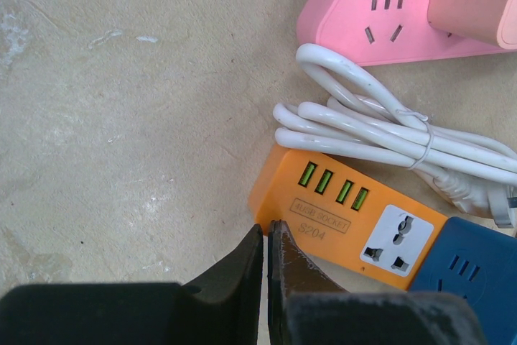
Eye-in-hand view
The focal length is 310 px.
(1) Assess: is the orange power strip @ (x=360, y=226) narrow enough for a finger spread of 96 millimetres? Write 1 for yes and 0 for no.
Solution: 1
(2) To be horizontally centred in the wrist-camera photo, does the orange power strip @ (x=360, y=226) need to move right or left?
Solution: Left
